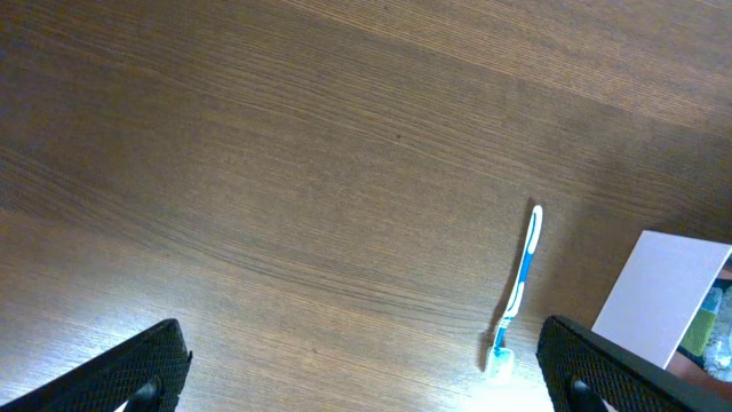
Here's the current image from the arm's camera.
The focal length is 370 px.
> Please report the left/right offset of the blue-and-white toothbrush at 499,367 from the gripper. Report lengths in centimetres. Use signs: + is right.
+13.9
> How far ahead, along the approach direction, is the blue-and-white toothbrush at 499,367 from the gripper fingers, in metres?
0.203
